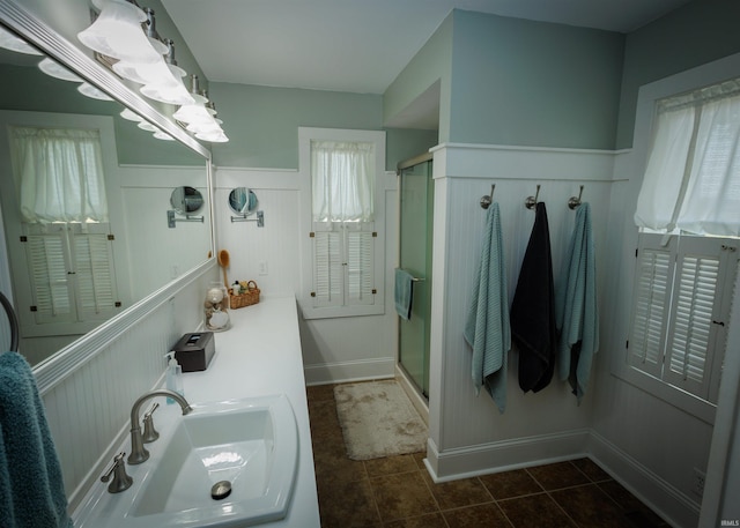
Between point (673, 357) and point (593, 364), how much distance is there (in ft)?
1.59

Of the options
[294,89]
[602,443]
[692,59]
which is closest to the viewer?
[692,59]

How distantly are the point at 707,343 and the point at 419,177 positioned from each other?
1.82 meters

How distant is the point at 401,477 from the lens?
2.03 metres

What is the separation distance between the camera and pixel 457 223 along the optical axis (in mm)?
1806

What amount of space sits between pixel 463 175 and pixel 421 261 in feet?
3.08

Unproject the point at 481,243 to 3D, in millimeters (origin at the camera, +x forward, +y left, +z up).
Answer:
(1842, -595, 111)

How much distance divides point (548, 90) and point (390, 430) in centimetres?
234

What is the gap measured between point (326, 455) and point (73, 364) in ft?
5.67

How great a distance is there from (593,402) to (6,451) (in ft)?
8.59

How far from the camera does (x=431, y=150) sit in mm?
1866

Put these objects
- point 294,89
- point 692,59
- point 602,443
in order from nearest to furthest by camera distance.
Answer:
point 692,59, point 602,443, point 294,89

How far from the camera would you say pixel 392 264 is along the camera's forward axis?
3068mm

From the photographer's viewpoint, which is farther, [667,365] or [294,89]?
[294,89]

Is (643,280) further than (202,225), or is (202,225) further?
(202,225)

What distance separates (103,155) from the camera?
3.32 feet

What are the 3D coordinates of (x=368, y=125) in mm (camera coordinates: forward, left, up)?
(2865, 14, 1151)

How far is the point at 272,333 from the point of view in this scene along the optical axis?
2.08 meters

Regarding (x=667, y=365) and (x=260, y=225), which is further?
(x=260, y=225)

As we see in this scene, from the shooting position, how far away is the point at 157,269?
143 cm

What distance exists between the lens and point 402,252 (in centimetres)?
297

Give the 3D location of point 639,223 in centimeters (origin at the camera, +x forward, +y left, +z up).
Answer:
(179, -140, 21)

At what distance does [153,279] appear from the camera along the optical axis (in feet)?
4.50
